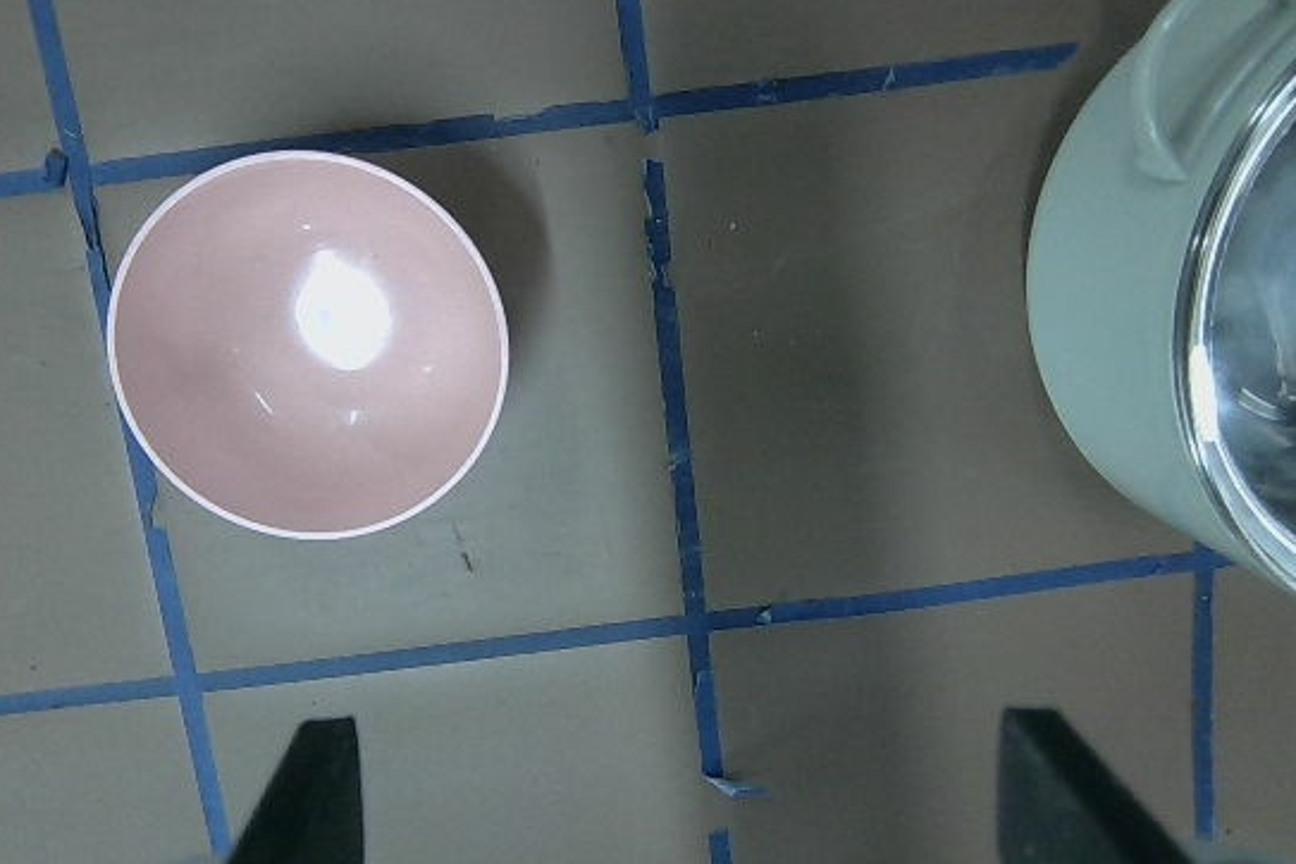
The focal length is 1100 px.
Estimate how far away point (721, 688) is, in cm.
52.1
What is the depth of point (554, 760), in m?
0.526
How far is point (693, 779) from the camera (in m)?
0.530
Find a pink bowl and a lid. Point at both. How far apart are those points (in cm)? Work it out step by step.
Pink bowl: at (311, 354), depth: about 47.3 cm
Lid: at (1266, 282), depth: about 43.7 cm
Difference across the image: about 38.9 cm
Depth difference = 47.3 - 43.7 = 3.6 cm
Straight-line distance = sqrt(difference across the image^2 + depth difference^2) = sqrt(38.9^2 + 3.6^2) = 39.1 cm
